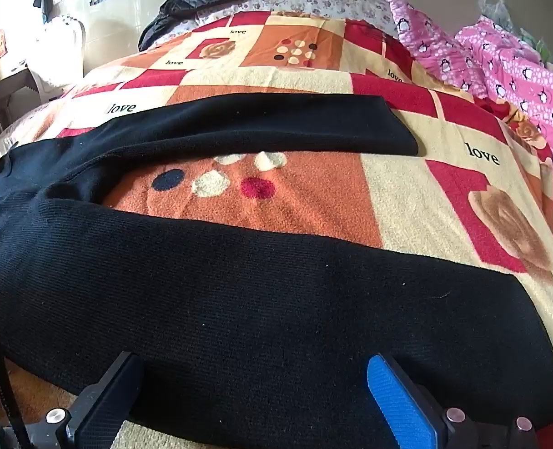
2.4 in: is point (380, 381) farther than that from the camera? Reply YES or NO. YES
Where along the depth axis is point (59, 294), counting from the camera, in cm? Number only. 11.2
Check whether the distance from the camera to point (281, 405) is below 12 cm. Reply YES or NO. YES
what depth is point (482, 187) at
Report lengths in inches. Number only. 9.8
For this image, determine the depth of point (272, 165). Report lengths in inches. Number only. 9.6
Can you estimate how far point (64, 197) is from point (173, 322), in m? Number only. 0.159
